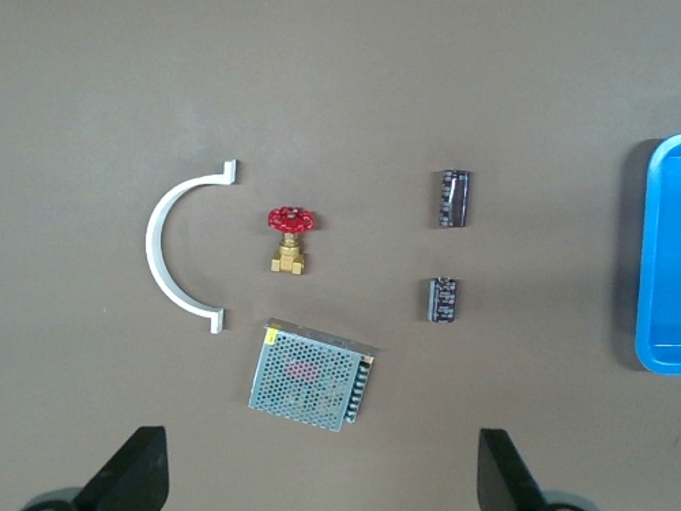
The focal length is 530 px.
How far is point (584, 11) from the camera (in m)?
0.563
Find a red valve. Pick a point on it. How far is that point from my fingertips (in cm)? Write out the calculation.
Where the fingertips would meet: at (322, 457), depth ≈ 16.4 cm
Red valve: at (286, 218), depth ≈ 57.4 cm
Forward = object depth - fingertip depth = 57.4 - 16.4 = 41.0 cm
Right of the fingertips ≈ -6.5 cm
Down from the fingertips ≈ -10.5 cm
Straight-line distance = √(forward² + right² + down²) = √(41.0² + (-6.5)² + (-10.5)²) = 42.8 cm
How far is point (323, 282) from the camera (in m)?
0.621
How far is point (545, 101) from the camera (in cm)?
57.8
